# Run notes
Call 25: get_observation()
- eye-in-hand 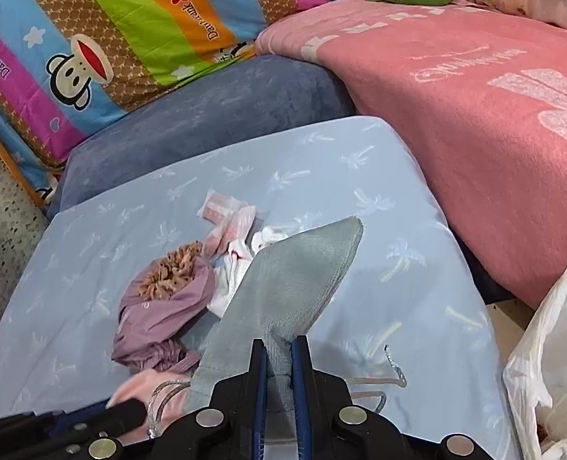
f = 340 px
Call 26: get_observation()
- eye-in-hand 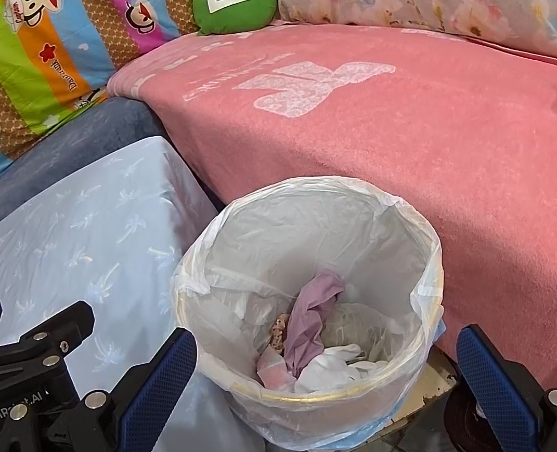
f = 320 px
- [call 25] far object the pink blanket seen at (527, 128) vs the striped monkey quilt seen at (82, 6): striped monkey quilt
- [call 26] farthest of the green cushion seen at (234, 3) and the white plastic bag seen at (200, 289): green cushion
